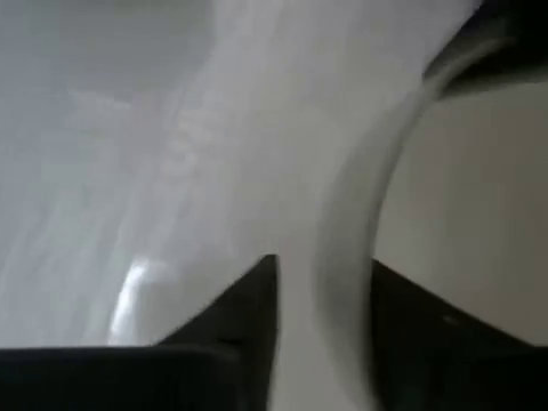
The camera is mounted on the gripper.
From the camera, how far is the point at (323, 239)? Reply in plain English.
25.0 centimetres or so.
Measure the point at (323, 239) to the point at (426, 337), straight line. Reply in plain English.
Just about 18.9 centimetres.
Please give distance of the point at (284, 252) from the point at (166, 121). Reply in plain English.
Roughly 11.7 centimetres.
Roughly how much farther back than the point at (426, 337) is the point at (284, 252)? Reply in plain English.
Around 18.2 centimetres, I think.
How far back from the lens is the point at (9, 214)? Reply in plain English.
Around 21.8 centimetres.
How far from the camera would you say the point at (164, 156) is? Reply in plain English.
It's roughly 24.2 centimetres from the lens.
